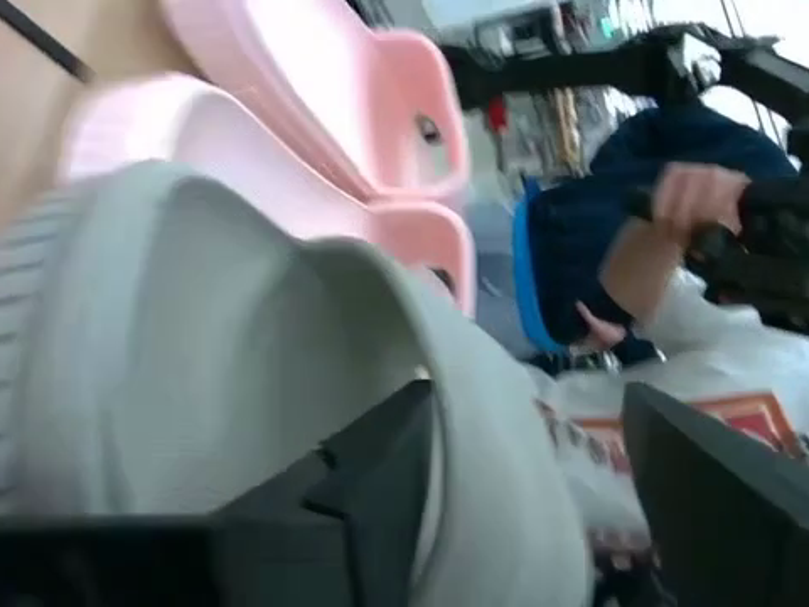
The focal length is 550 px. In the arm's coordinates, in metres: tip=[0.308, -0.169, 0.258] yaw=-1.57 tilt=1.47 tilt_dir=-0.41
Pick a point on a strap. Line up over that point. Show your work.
Strap: at (27, 32)
Where the gripper would land: left of the picture
Offset right in the picture ≈ -0.061 m, ignoring height (the point only appears right of the landing spot because of the viewpoint)
Offset up in the picture ≈ 0.228 m
Picture right, in the arm's axes = (cos(yaw), sin(yaw)) = (cos(-1.57), sin(-1.57)) = (0.001, -1.000)
Picture up, in the arm's axes = (-sin(yaw), cos(yaw)) = (1.000, 0.001)
Move = offset right × picture right + offset up × picture up = -0.061 × (0.001, -1.000) + 0.228 × (1.000, 0.001) = (0.228, 0.061) m
Target = tip + move = (0.308, -0.169) + (0.228, 0.061) = (0.536, -0.108) m
Distance to move = √(0.228² + 0.061²) = 0.236 m
Lined up already (within 0.02 m)? 0.236 ≥ 0.02, so no
